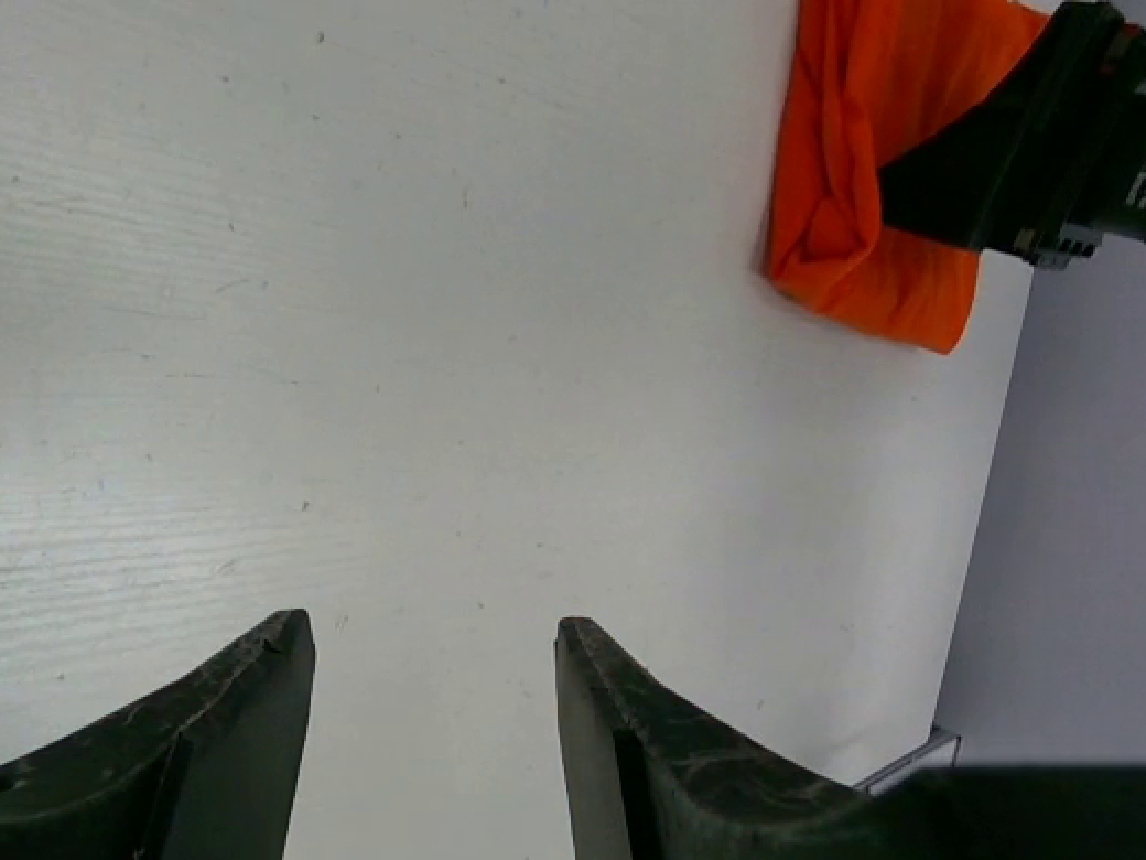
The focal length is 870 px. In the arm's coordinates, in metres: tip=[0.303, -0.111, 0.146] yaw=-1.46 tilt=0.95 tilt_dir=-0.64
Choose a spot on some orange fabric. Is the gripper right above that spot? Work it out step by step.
Orange fabric: pixel (887, 71)
Where the gripper would land: (126, 513)
Offset right in the picture: about 0.376 m
Offset up in the picture: about 0.170 m
Picture right, in the arm's axes = (cos(yaw), sin(yaw)) = (cos(-1.46), sin(-1.46)) = (0.111, -0.994)
Picture up, in the arm's axes = (-sin(yaw), cos(yaw)) = (0.994, 0.111)
Move = offset right * picture right + offset up * picture up = 0.376 * (0.111, -0.994) + 0.170 * (0.994, 0.111) = (0.211, -0.355) m
Goal = tip + move = (0.303, -0.111) + (0.211, -0.355) = (0.514, -0.466) m
Distance to move = sqrt(0.211^2 + (-0.355)^2) = 0.413 m
Lined up (within 0.02 m)? 0.413 >= 0.02, so no
